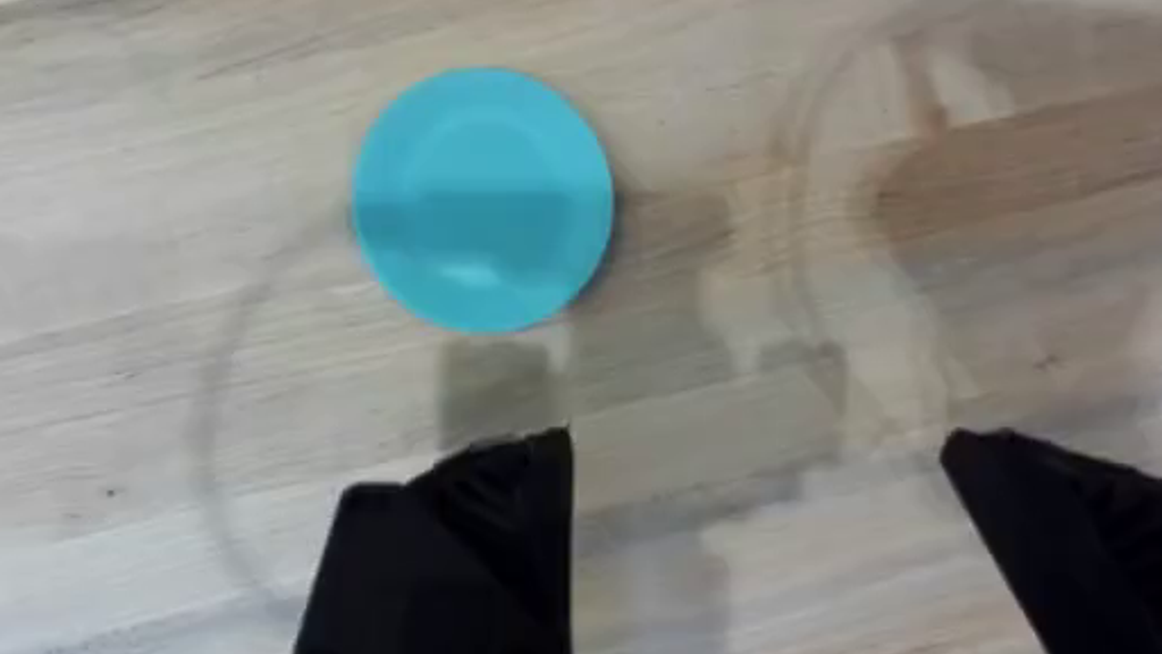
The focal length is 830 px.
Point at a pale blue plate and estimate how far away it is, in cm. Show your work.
Position in the image: (480, 180)
Endpoints: (482, 69), (482, 330)
Apparent size = 330 - 69 = 261 px
Real size ≈ 11.4 cm
Distance = focal length × real size / apparent size = 830 × 11.4 / 261 = 36.3 cm
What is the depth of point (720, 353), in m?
0.392
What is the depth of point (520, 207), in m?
0.372
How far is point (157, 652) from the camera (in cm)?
38.8
